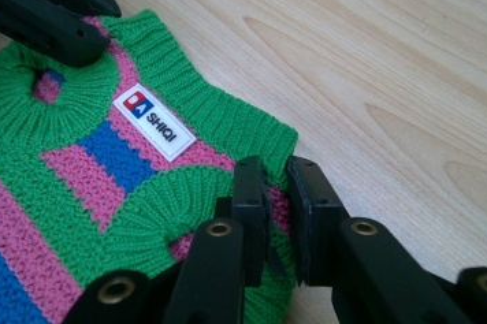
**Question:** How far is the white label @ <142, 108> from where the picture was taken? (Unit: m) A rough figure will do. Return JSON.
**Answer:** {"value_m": 0.11}

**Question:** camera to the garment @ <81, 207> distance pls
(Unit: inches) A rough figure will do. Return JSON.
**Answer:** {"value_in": 4}

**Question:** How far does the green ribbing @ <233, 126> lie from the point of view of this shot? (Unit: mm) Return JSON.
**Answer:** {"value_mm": 104}

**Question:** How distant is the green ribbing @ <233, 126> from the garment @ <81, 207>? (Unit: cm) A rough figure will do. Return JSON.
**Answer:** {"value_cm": 6}

